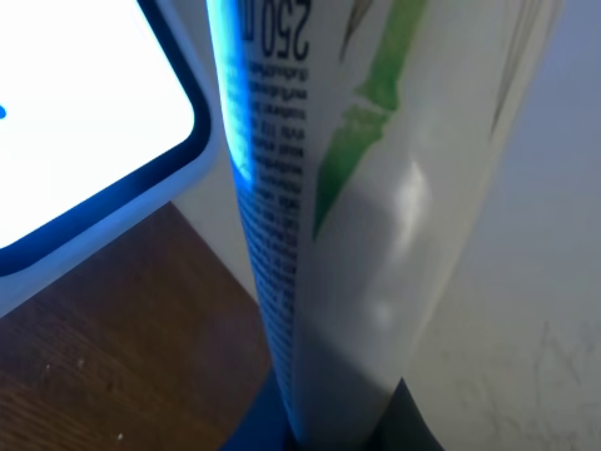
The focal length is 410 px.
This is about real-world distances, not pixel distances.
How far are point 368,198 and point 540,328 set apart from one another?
0.784 feet

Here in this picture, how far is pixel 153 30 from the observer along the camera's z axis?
12.7cm

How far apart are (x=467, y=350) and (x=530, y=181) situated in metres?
0.14

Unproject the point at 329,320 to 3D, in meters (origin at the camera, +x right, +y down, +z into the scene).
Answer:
(0.005, 0.014, 0.062)

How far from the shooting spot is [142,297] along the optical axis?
0.712 ft

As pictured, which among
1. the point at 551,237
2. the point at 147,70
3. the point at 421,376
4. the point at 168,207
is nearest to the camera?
the point at 147,70

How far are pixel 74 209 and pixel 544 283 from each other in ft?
0.73

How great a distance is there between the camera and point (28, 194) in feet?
0.35

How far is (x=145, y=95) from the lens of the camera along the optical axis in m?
0.13

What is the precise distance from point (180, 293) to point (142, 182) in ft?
0.41

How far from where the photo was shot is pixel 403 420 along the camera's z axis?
6.0 centimetres

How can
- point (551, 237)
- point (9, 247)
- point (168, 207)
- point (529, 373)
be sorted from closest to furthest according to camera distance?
point (9, 247)
point (551, 237)
point (168, 207)
point (529, 373)

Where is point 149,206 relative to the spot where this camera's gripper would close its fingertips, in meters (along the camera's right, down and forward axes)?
(-0.053, -0.041, 0.036)

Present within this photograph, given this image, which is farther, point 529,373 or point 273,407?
point 529,373

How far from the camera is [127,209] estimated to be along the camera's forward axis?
0.408ft

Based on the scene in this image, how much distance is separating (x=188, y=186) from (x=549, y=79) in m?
0.14

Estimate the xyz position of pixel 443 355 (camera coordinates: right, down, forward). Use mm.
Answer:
(103, 93, 284)

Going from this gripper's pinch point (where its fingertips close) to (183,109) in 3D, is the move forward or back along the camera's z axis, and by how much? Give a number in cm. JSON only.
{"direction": "forward", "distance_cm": 4.4}

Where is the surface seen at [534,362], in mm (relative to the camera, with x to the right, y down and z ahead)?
(158, 93, 263)

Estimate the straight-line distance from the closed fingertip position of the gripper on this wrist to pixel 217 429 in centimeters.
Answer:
18.4

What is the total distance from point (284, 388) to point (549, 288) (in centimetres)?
20.1

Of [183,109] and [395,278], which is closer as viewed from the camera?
[395,278]

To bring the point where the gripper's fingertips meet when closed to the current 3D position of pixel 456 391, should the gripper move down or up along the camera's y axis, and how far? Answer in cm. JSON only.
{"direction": "down", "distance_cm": 9.7}

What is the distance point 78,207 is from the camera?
0.380 ft

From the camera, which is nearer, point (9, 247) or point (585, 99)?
point (9, 247)

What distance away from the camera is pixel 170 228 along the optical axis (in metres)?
0.24

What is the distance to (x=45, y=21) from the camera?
0.11 meters
